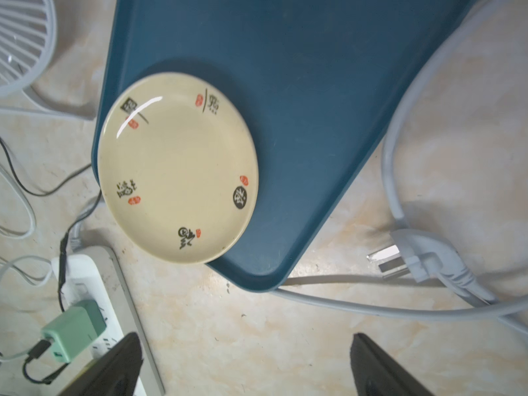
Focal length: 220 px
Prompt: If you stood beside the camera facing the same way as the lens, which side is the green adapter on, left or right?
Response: left

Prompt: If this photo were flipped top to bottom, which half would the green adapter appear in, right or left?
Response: left

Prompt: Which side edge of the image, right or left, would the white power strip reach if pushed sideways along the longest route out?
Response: right

